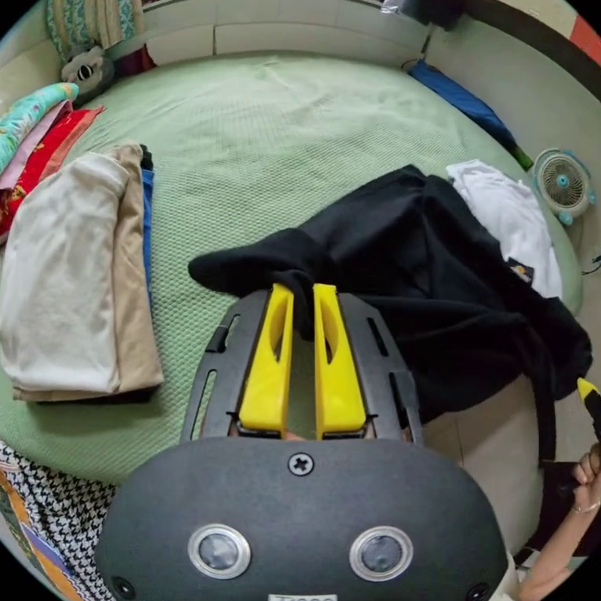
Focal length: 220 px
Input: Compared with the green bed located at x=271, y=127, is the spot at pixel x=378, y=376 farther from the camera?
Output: Nope
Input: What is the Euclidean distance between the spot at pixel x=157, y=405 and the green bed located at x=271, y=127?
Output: 53.4 centimetres
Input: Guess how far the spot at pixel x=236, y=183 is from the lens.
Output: 31.7 centimetres
